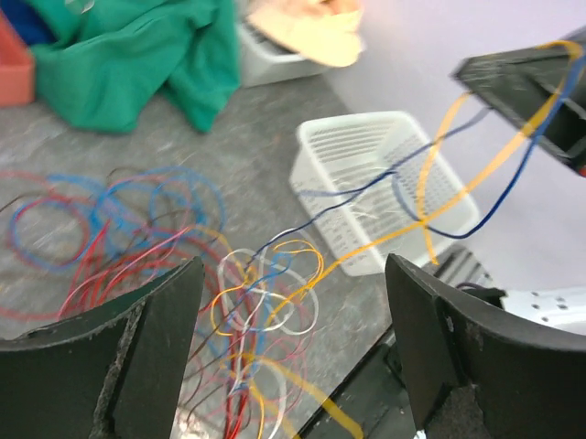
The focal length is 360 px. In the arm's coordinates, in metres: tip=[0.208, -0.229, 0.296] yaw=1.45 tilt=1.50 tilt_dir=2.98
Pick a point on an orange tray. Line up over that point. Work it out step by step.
Orange tray: pixel (16, 61)
Where the gripper would land: (149, 383)
Error right in the picture ≈ -0.224 m
Error up in the picture ≈ 0.302 m
Picture right, in the arm's axes = (cos(yaw), sin(yaw)) = (cos(1.45), sin(1.45)) = (0.121, 0.993)
Picture up, in the arm's axes = (-sin(yaw), cos(yaw)) = (-0.993, 0.121)
Move = error right × picture right + error up × picture up = -0.224 × (0.121, 0.993) + 0.302 × (-0.993, 0.121) = (-0.327, -0.186) m
Goal = tip + move = (0.208, -0.229) + (-0.327, -0.186) = (-0.119, -0.415) m
Length of the move = √((-0.327)² + (-0.186)²) = 0.376 m
Lined up to begin with (within 0.02 m)? 0.376 ≥ 0.02, so no
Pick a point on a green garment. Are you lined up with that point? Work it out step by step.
Green garment: pixel (126, 49)
Where the gripper would land: (149, 383)
Error right in the picture ≈ -0.128 m
Error up in the picture ≈ 0.357 m
Picture right, in the arm's axes = (cos(yaw), sin(yaw)) = (cos(1.45), sin(1.45)) = (0.121, 0.993)
Picture up, in the arm's axes = (-sin(yaw), cos(yaw)) = (-0.993, 0.121)
Move = error right × picture right + error up × picture up = -0.128 × (0.121, 0.993) + 0.357 × (-0.993, 0.121) = (-0.370, -0.084) m
Goal = tip + move = (0.208, -0.229) + (-0.370, -0.084) = (-0.162, -0.313) m
Length of the move = √((-0.370)² + (-0.084)²) = 0.379 m
Lined up (within 0.02 m)? 0.379 ≥ 0.02, so no
